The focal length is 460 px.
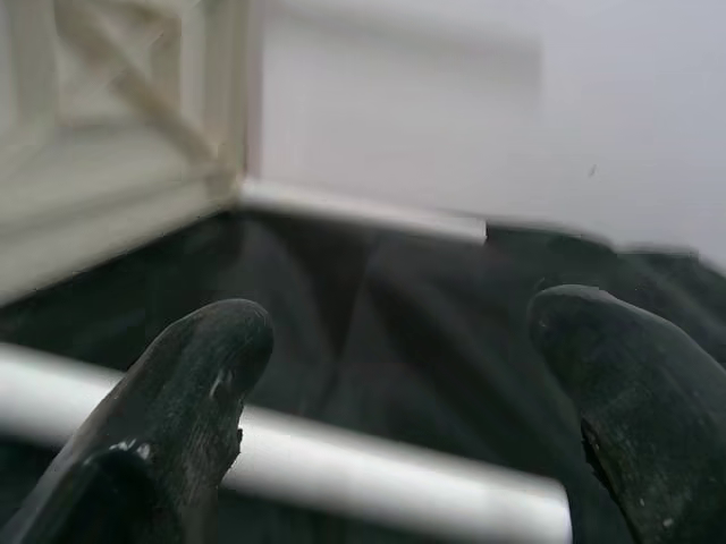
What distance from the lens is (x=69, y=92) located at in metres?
0.36

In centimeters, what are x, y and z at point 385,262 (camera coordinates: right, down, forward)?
(2.4, -0.3, 46.8)

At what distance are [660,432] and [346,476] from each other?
0.534 ft

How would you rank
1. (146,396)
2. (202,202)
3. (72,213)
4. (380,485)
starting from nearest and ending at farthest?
(146,396), (380,485), (72,213), (202,202)

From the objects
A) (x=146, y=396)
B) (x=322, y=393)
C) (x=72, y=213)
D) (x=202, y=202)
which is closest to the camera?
(x=146, y=396)

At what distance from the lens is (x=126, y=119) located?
42.9 cm

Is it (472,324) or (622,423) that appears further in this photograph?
(472,324)

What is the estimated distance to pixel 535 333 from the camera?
0.318ft

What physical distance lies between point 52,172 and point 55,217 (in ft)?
0.11

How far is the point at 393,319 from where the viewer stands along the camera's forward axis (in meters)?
0.36

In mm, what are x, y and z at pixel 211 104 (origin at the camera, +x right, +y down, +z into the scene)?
(-188, -201, 576)

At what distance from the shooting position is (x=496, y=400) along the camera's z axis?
0.28 metres

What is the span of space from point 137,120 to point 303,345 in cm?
29.1

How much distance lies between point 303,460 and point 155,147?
0.40 metres

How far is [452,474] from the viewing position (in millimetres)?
203

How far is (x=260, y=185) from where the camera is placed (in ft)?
2.40

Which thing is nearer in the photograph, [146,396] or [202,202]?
[146,396]

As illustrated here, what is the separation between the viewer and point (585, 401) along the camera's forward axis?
0.258ft

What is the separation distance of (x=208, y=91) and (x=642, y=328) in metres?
0.58

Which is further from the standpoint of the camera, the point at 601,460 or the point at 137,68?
the point at 137,68

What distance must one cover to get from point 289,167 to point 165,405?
0.68 m

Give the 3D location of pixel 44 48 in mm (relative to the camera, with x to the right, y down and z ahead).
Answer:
(-229, -157, 333)

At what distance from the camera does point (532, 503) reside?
194 mm
